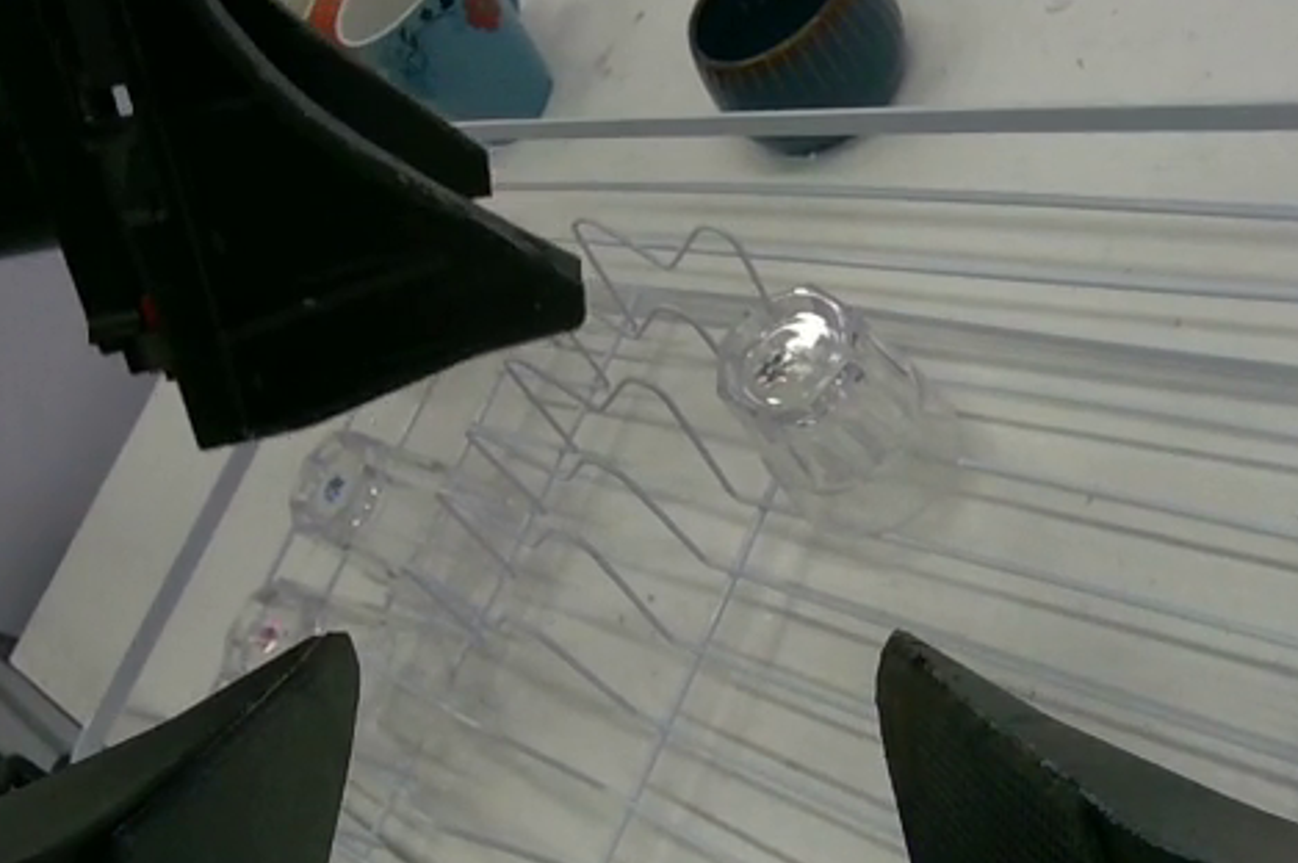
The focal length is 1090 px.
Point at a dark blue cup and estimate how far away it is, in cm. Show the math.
Position in the image: (759, 20)
Endpoints: (693, 9), (898, 9)
Apparent size = 898 − 693 = 205 px
Physical size ≈ 8.8 cm
Depth = focal length × physical size / apparent size = 1090 × 8.8 / 205 = 46.8 cm
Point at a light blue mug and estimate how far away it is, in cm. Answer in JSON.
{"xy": [427, 15], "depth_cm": 53.9}
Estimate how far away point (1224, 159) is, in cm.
36.9
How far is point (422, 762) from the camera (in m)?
0.471
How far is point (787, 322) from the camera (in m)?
0.337
